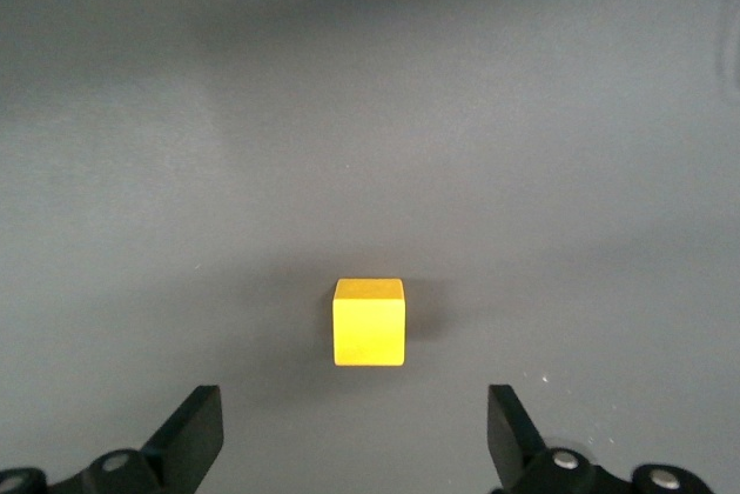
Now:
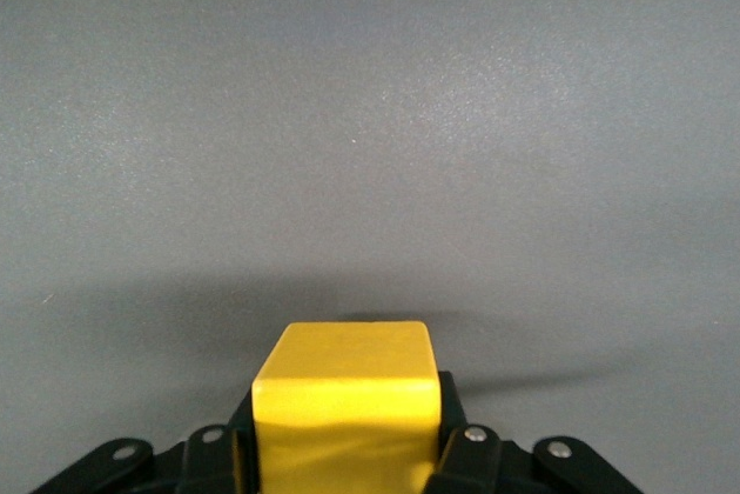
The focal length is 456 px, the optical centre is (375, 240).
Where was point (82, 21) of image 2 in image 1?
[198, 123]
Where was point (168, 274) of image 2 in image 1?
[257, 246]
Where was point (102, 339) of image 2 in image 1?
[227, 283]
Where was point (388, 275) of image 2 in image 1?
[370, 234]
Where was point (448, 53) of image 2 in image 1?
[387, 115]
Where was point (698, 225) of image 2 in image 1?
[531, 188]
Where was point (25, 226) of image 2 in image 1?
[181, 230]
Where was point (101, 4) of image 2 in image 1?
[206, 112]
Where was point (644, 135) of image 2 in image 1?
[496, 145]
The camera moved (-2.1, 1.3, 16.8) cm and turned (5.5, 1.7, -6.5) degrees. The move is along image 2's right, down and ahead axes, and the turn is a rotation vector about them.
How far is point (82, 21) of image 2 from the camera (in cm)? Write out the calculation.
Match in image 1: (198, 123)
Lens distortion: small
With the camera's turn undone = (198, 123) rotated by (-5.5, -1.7, 6.5) degrees = (198, 148)
Disparity in y = 148 - 21 = 127 px
Pixels from centre = 148 - 240 = -92 px
Depth = (focal length * move down - pixels from centre * move ahead) / disparity = (456 * 1.3 - (-92) * 16.8) / 127 = (592.8 - (-1545.6)) / 127 = 2138.4 / 127 = 16.8 cm
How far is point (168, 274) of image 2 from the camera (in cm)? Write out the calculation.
Match in image 1: (257, 246)
Lens distortion: small
With the camera's turn undone = (257, 246) rotated by (-5.5, -1.7, 6.5) degrees = (239, 276)
Disparity in x = 239 - 168 = 71 px
Pixels from centre = 239 - 375 = -136 px
Depth = (focal length * move right - pixels from centre * move ahead) / disparity = (456 * (-2.1) - (-136) * 16.8) / 71 = (-957.6 - (-2284.8)) / 71 = 1327.2 / 71 = 18.7 cm
